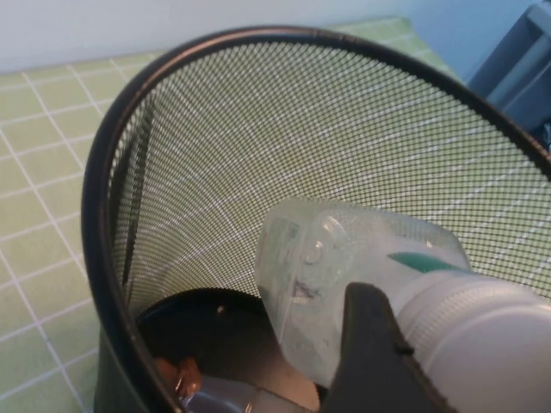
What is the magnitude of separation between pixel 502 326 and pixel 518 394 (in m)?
0.014

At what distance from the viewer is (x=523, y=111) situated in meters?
1.230

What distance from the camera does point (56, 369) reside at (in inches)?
15.33

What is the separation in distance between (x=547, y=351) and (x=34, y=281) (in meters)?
0.402

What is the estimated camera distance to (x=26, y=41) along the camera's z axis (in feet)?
1.711

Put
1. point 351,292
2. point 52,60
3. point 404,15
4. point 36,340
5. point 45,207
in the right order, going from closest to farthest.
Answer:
1. point 351,292
2. point 36,340
3. point 45,207
4. point 52,60
5. point 404,15

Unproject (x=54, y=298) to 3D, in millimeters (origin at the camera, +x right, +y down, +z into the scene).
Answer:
(-174, 68, 420)

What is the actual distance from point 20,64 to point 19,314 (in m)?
0.274

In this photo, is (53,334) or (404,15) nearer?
(53,334)

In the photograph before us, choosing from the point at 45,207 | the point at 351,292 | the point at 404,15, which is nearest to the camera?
the point at 351,292

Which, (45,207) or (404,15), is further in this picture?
(404,15)

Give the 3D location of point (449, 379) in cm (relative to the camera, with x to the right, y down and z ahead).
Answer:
(3.7, 3.4, 10.8)

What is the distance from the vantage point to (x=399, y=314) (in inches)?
4.77

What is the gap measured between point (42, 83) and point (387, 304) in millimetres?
538

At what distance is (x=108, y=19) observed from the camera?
1.819ft

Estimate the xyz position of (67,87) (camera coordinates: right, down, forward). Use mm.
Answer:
(-216, -133, 553)

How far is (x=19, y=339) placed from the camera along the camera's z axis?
393 mm

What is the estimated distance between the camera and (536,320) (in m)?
0.110

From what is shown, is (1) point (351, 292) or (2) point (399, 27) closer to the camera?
(1) point (351, 292)

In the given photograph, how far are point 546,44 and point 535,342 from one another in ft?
3.897

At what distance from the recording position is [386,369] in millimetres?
76

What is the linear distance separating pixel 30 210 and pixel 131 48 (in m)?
0.240

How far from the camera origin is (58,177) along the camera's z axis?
1.597ft
